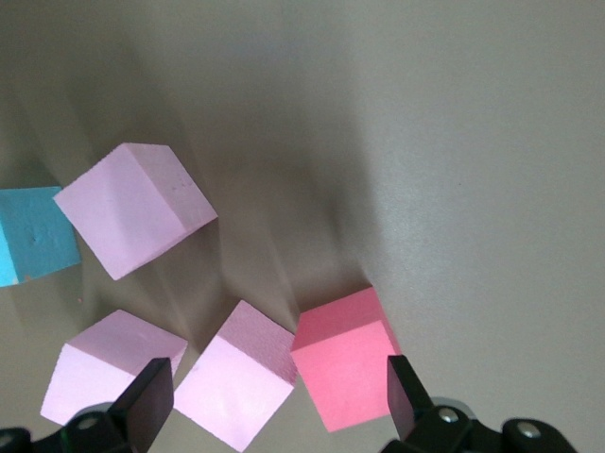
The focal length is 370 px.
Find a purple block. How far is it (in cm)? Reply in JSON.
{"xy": [242, 377], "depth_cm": 22.6}
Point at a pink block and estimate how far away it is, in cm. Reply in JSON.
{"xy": [135, 205], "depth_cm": 21.8}
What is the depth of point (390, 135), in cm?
24.8
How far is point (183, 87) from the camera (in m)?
0.255
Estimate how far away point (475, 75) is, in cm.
23.6
